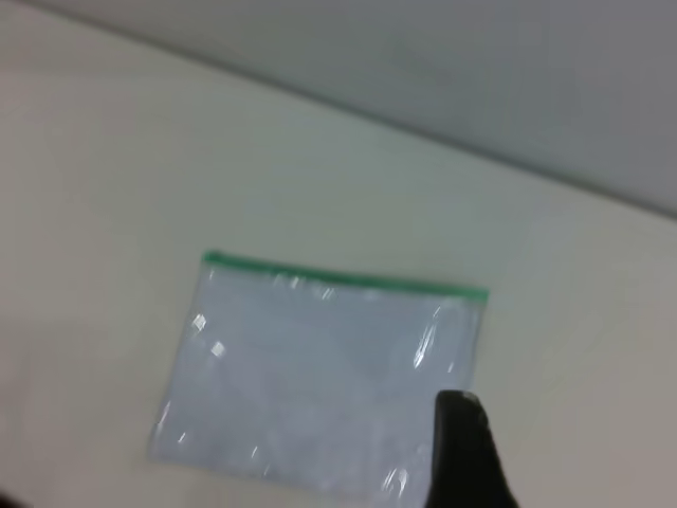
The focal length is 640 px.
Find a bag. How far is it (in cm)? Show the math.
Pixel: (317, 370)
Endpoints: (178, 348), (434, 399)
Size in the image = sqrt((434 - 178)^2 + (399 - 348)^2) = 261 px
Actual size: about 27.6 cm
Depth = focal length * actual size / size in the image = 640 * 27.6 / 261 = 67.7 cm
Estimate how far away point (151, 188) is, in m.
0.77
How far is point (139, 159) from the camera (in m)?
0.79
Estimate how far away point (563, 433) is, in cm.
62.2
